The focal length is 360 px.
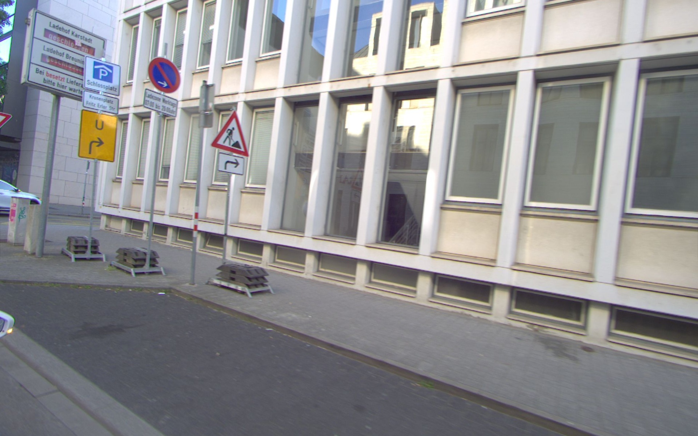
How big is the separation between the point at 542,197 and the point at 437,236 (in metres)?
1.78

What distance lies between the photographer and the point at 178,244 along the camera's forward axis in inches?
402

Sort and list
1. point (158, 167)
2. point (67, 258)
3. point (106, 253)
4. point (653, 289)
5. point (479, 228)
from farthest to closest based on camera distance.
point (158, 167) > point (106, 253) > point (67, 258) > point (479, 228) > point (653, 289)

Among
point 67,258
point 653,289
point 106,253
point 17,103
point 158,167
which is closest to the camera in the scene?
point 653,289

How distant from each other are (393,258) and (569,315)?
2882 mm

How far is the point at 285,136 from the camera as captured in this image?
8452 millimetres

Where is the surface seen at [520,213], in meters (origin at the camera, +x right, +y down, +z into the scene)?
(2.72, -0.22, 5.73)

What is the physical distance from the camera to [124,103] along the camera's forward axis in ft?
40.6

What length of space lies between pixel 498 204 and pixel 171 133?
9.78 meters

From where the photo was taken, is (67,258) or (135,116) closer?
(67,258)

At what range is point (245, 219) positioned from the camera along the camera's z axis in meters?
9.04

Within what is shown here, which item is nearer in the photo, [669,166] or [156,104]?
[669,166]

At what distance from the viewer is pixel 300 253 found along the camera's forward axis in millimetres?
8154

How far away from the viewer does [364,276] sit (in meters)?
7.08

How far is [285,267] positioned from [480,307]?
426cm

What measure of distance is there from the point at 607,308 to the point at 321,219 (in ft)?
17.1

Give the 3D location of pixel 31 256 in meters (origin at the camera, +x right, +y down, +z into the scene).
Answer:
(-6.22, 0.54, 7.00)

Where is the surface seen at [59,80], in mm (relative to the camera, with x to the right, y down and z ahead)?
(-5338, -2594, 6570)

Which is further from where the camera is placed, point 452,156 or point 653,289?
point 452,156

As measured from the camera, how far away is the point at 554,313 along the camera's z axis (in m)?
5.51

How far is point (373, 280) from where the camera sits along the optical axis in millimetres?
7107

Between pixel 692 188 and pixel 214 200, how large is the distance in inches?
378

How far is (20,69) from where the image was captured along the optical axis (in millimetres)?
6280
